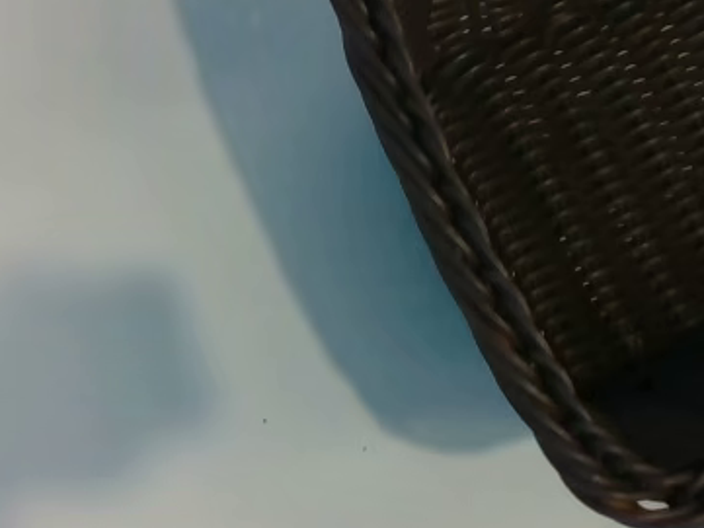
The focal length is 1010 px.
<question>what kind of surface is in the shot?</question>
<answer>A plain, pale white surface.</answer>
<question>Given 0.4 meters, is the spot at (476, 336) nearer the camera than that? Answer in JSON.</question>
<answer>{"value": true}</answer>
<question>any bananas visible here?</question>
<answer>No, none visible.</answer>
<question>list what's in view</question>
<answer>A dark brown woven basket with a braided rim, on a pale surface with bluish shadows.</answer>
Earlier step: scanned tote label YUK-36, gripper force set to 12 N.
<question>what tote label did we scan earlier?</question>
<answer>The scanned tote label was YUK-36.</answer>
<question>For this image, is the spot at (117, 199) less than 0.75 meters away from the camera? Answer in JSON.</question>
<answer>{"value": true}</answer>
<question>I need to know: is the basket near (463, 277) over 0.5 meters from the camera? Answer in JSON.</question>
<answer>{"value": false}</answer>
